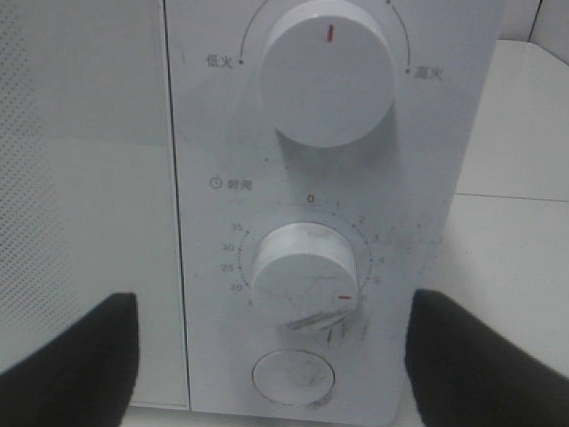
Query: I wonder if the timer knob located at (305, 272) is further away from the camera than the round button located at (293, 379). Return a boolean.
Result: false
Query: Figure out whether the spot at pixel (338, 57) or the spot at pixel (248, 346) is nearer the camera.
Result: spot at pixel (338, 57)
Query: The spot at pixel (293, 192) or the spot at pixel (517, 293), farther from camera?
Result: spot at pixel (517, 293)
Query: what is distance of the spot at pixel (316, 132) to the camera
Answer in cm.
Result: 14.0
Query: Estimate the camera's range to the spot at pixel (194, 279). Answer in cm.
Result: 19.3
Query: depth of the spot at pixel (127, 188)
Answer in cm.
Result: 17.3
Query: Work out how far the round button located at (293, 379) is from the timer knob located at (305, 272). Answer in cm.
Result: 7.5
